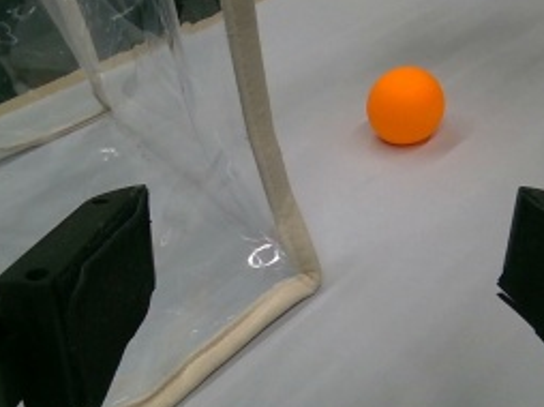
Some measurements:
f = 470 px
What's the depth of the orange ball in this frame?
(A) 0.233 m
(B) 0.115 m
A
Can you estimate how wide the orange ball actually is?
(A) 0.118 m
(B) 0.039 m
(C) 0.204 m
(D) 0.068 m
B
